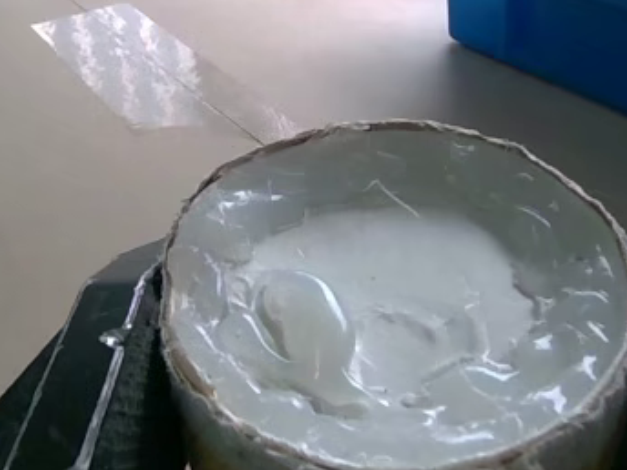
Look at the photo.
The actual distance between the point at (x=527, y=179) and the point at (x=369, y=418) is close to 3.4 centimetres.
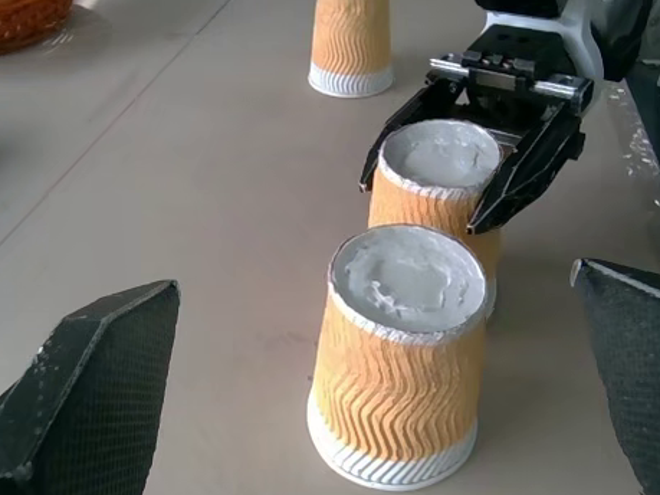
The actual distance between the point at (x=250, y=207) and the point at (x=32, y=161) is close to 16.6 centimetres.
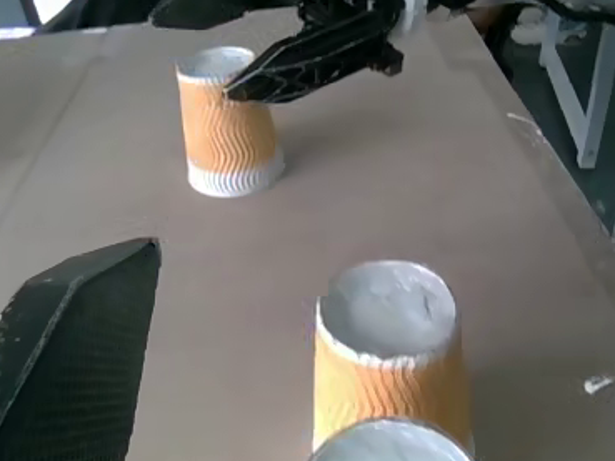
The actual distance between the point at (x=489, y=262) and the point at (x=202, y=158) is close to 19.6 centimetres.
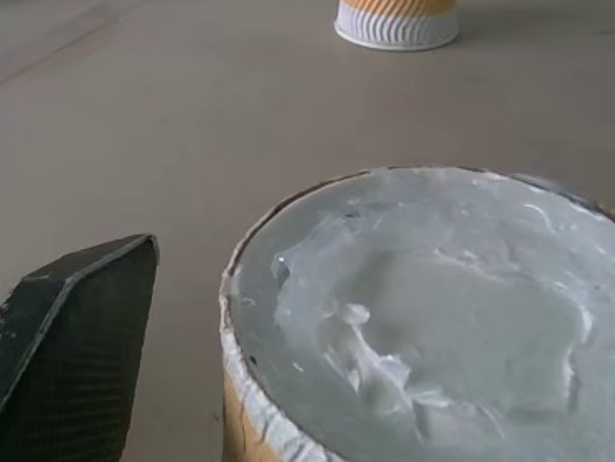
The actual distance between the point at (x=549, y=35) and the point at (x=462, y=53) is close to 6.2 centimetres.
